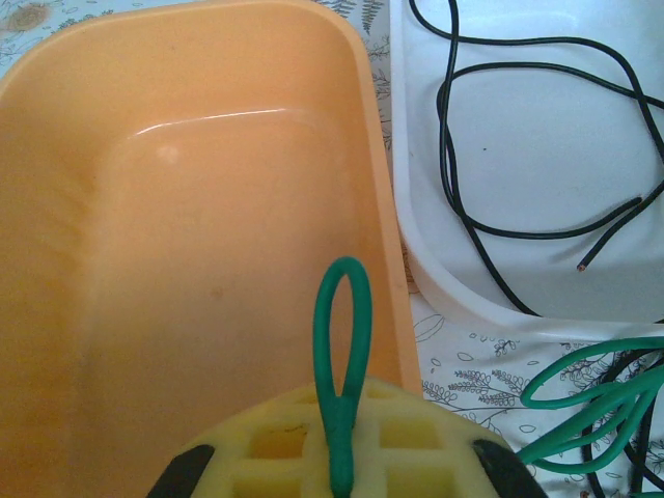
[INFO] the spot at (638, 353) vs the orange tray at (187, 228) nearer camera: spot at (638, 353)
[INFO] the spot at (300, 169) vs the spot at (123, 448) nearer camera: spot at (123, 448)
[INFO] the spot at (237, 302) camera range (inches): 7.6
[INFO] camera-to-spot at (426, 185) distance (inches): 8.3
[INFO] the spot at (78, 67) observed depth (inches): 7.6
